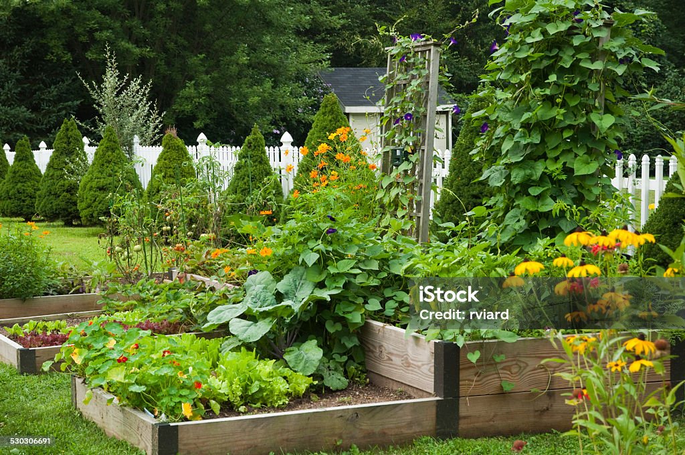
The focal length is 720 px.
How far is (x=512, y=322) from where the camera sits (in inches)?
129

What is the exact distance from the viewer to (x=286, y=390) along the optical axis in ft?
10.8

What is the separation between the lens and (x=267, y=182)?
922cm

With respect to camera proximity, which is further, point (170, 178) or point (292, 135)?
point (292, 135)

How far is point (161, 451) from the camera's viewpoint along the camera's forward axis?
2.80 metres

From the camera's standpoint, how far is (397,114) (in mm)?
5578

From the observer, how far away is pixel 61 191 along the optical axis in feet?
44.5

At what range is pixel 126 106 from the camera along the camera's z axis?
16.1 metres

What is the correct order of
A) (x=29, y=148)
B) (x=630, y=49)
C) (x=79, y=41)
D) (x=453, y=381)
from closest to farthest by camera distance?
(x=453, y=381) → (x=630, y=49) → (x=29, y=148) → (x=79, y=41)

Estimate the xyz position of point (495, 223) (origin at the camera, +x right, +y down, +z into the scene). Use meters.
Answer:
(0.91, -0.03, 4.27)

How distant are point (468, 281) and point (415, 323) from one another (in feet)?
1.11

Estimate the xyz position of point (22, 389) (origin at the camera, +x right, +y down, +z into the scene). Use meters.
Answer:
(-1.75, 0.88, 3.91)

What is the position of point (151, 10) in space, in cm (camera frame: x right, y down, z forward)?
(-618, -703, 2319)

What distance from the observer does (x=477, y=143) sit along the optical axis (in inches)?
173

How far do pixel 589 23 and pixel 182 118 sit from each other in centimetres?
2222

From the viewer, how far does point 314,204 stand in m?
4.30

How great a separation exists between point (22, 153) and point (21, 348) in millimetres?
11869

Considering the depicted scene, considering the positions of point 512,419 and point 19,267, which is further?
point 19,267

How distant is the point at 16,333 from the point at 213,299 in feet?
4.57

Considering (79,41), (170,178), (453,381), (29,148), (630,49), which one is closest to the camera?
(453,381)

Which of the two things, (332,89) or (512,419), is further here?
(332,89)

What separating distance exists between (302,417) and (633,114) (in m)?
2.55

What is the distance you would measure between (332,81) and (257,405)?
22.2m
